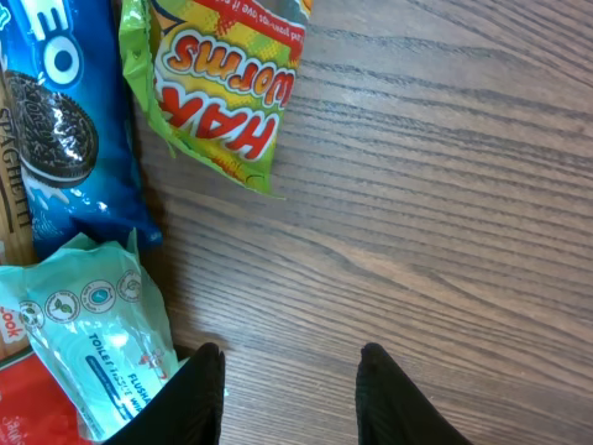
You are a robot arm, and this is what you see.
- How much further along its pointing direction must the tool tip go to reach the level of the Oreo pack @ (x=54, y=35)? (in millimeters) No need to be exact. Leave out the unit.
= 95
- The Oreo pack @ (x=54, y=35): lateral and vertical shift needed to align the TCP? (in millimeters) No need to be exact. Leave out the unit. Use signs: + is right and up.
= -87, 70
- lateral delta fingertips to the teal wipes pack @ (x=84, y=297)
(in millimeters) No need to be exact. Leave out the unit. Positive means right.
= -86
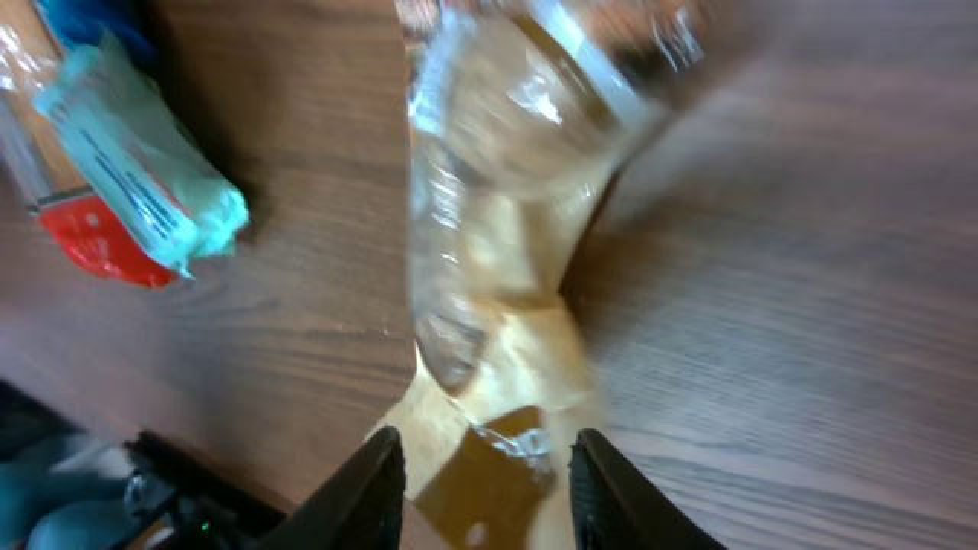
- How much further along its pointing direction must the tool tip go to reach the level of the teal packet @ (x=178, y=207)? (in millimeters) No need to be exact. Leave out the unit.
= 159
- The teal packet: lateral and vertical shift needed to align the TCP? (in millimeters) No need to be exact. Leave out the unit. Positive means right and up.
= -151, 1
